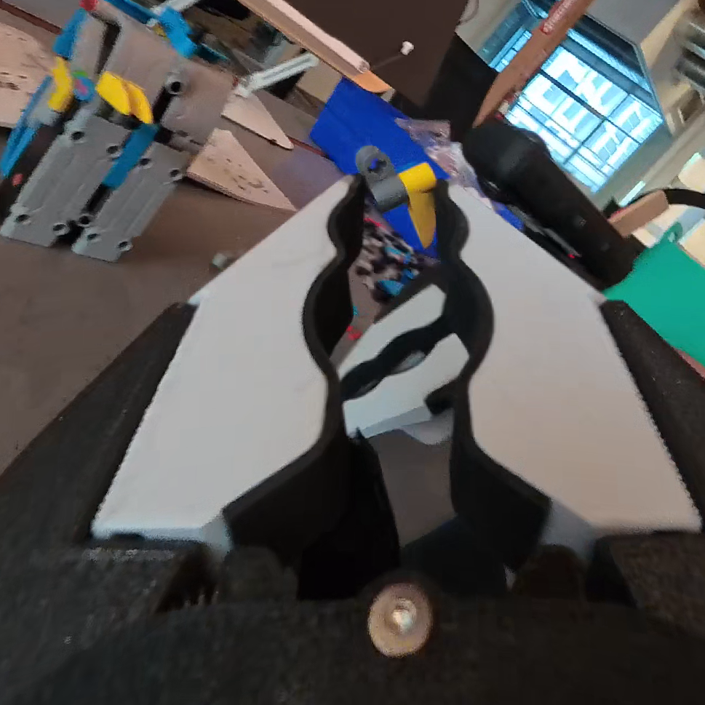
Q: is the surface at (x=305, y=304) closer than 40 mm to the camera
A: no
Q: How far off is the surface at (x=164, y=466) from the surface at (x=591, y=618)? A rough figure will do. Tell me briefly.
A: 48 mm
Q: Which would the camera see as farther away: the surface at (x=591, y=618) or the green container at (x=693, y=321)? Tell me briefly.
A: The green container at (x=693, y=321) is the farther one.
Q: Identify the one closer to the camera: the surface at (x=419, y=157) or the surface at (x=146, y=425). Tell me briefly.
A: The surface at (x=146, y=425), I think.
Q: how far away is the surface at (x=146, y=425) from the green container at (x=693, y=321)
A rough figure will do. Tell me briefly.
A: ~1558 mm
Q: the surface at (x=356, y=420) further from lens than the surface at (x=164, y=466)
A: yes
